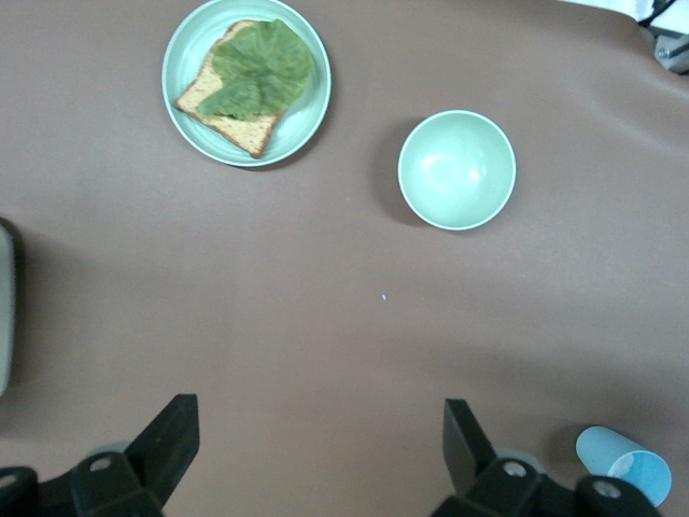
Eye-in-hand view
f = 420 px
In the wrist image, what vertical offset does the green bowl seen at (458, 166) have from the end effector's pointing axis?
Answer:
Looking through the wrist camera, the vertical separation between the gripper's forward line and the green bowl is 15.0 cm up.
In the photo, does the green bowl appear to the left of the hand? (Y/N)
Answer:
N.
